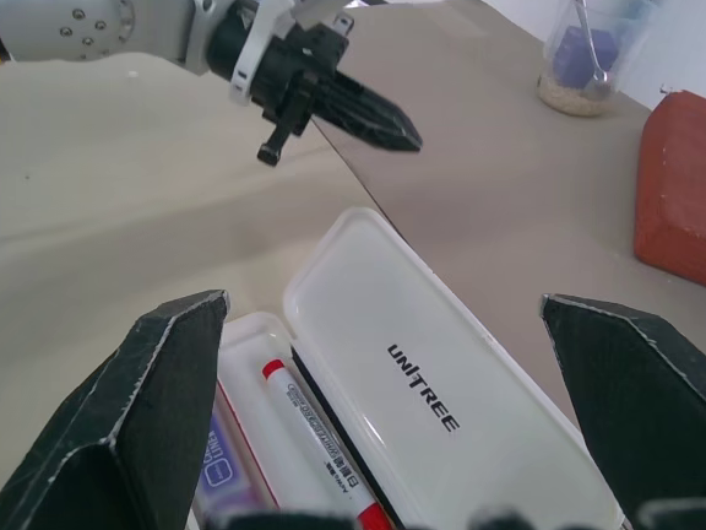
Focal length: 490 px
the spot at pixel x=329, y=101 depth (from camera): 29.5 cm
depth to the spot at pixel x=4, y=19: 23.3 cm
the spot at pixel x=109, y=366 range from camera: 6.6 cm
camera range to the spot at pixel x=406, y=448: 24.7 cm
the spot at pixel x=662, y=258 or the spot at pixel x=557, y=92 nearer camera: The spot at pixel x=662, y=258
